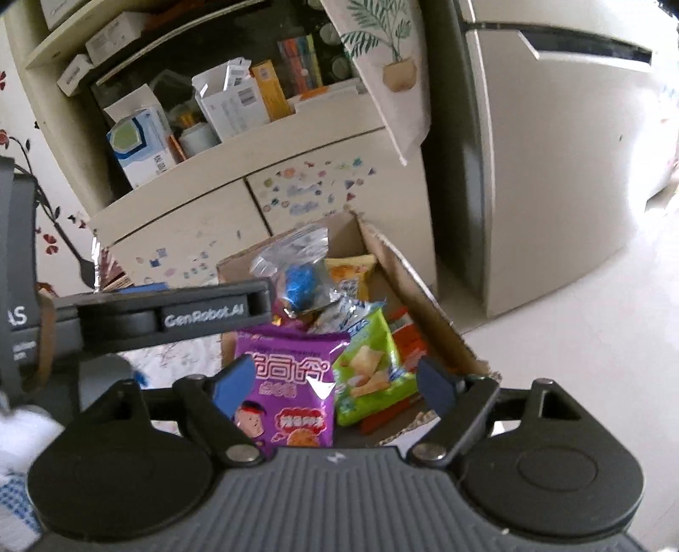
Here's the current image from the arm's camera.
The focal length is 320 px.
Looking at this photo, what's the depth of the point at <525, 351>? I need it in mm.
561 mm
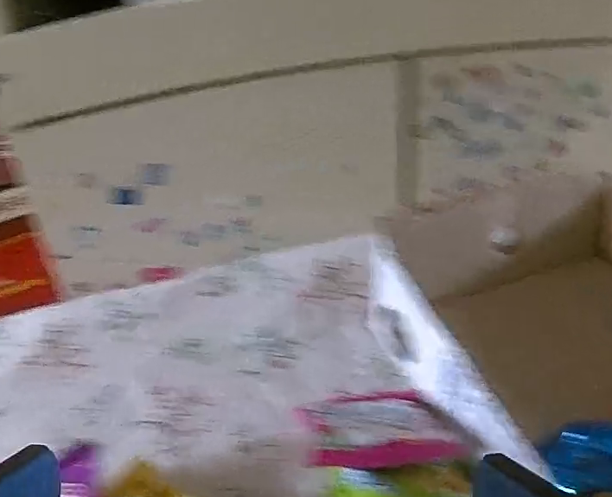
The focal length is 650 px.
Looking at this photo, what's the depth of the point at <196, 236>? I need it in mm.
459 mm
